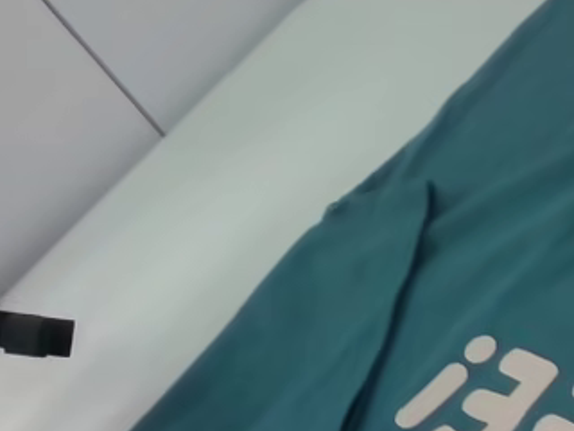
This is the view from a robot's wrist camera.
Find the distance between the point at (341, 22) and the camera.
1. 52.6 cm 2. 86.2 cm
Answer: 2
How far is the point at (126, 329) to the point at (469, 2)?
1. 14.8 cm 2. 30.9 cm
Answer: 2
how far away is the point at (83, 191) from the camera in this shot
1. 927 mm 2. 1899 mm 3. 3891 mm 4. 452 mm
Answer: 1
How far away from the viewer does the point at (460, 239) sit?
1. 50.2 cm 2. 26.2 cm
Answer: 1
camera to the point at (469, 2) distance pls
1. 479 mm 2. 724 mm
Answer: 2
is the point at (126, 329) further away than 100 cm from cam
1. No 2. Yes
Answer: 1
